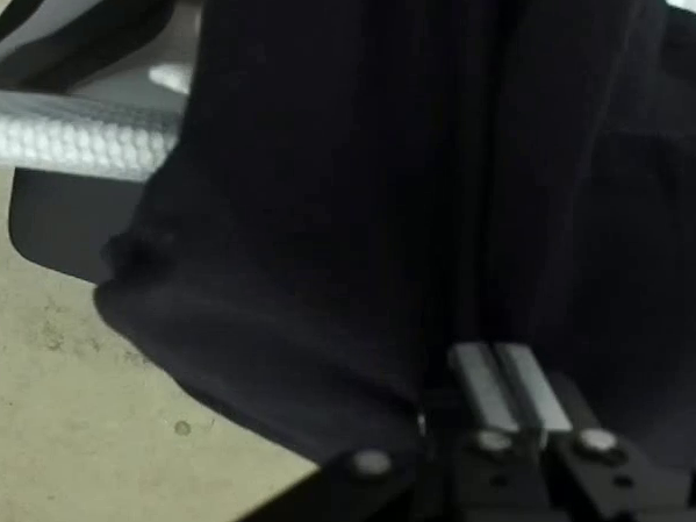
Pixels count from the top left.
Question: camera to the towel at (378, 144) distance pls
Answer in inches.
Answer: 7.0 inches

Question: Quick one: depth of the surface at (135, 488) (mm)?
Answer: 1818 millimeters

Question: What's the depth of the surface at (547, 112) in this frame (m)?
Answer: 0.172 meters

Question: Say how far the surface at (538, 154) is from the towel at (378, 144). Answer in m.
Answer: 0.032 meters

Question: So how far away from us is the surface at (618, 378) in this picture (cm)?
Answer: 17.4 centimeters

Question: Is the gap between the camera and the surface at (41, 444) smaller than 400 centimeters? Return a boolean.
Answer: true

